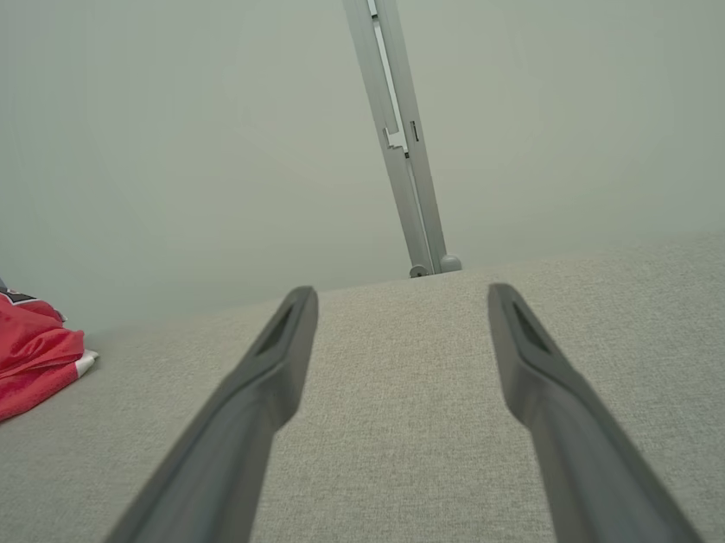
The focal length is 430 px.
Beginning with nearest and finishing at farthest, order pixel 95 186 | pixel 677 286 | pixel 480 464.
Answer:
pixel 480 464 → pixel 677 286 → pixel 95 186

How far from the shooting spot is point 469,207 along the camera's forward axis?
61.9 centimetres

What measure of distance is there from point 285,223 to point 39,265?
0.57 m

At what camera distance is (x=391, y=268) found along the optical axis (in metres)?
0.70

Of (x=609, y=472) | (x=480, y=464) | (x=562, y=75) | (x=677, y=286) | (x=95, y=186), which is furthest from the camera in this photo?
(x=95, y=186)

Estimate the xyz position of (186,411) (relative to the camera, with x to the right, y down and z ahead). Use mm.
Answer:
(-149, 119, 371)

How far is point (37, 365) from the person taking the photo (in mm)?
474

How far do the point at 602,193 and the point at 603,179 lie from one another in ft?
0.06

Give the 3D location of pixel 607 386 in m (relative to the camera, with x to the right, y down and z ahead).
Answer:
(0.160, 0.076, 0.270)

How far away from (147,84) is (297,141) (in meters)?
0.25

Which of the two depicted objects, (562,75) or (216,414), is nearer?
(216,414)

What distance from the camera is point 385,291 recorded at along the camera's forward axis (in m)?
0.48

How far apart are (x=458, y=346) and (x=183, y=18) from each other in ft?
1.96

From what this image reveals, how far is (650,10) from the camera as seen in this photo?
0.47 m

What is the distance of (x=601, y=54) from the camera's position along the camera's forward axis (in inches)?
19.55

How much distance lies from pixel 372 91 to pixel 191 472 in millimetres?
590

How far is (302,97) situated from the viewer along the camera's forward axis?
2.015 ft

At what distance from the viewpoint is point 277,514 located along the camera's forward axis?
0.27 m

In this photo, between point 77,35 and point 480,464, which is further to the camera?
point 77,35

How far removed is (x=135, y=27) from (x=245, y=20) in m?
0.18

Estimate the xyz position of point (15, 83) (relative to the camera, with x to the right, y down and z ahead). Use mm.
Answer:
(-576, -313, 710)

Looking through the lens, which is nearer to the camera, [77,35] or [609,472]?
[609,472]

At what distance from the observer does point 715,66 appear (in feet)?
1.53
